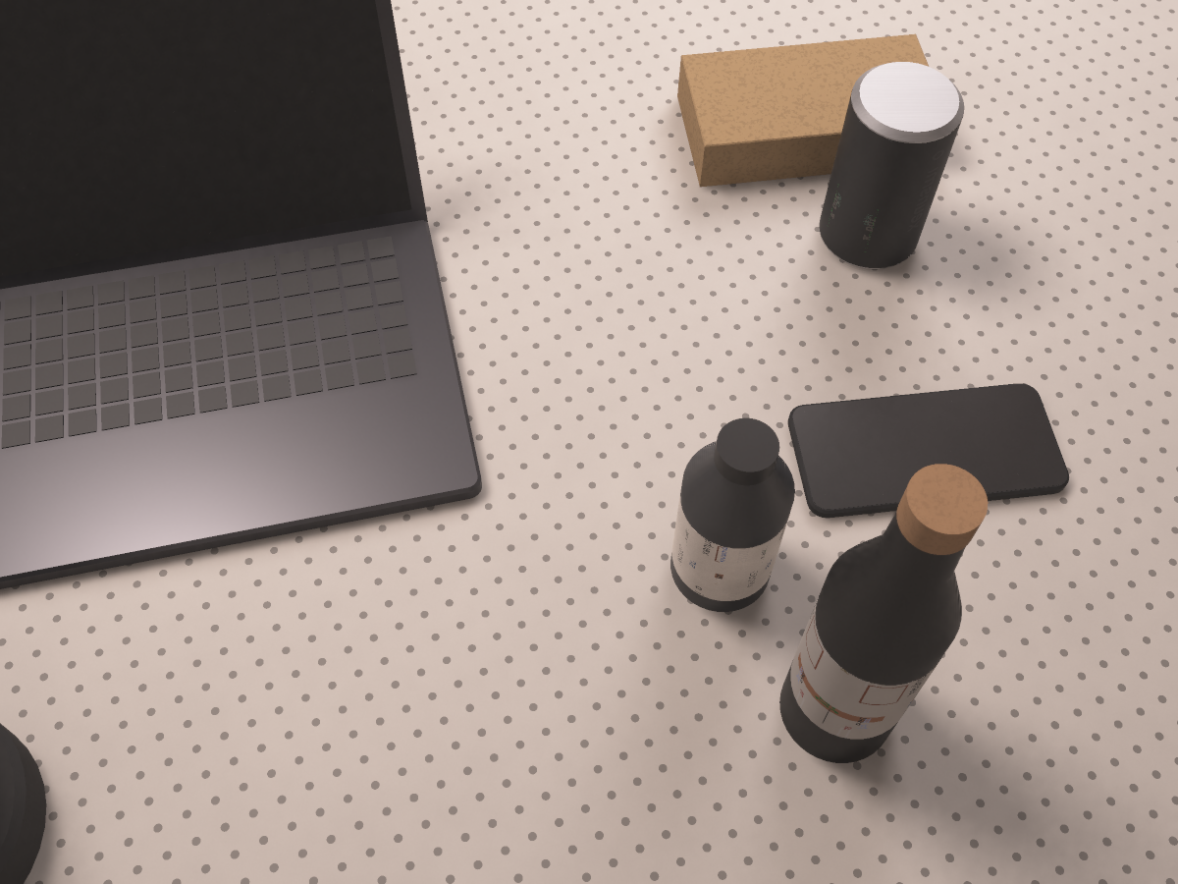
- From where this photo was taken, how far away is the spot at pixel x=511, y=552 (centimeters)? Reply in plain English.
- That's 70.5 centimetres.
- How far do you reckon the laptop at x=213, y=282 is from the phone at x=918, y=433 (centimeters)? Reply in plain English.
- Just about 44.8 centimetres.
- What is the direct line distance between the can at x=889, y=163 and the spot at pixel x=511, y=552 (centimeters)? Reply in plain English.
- The distance is about 31.7 centimetres.
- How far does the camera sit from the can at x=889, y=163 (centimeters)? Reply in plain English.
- Roughly 72.8 centimetres.
